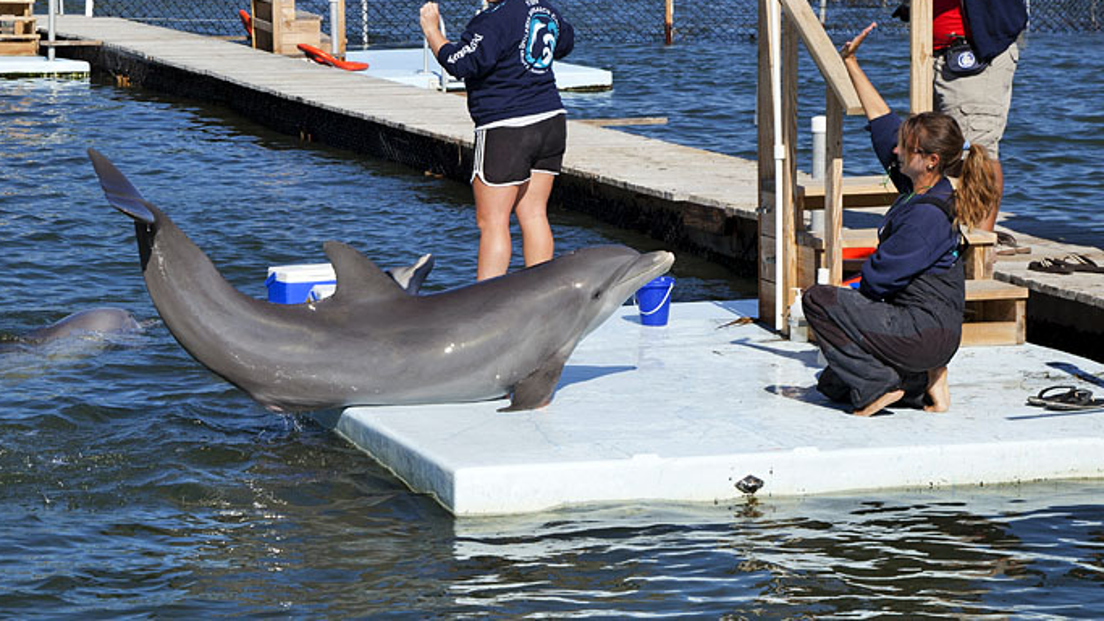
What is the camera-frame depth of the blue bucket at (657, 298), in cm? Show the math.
Edges: (660, 276), (660, 326)
True size parallel to the image plane ~ 28.2 cm
Size in pixels = 326 - 276 = 50 px
Focal length ~ 1600 px
Depth = focal length * true size / size in pixels = 1600 * 28.2 / 50 = 902.4 cm
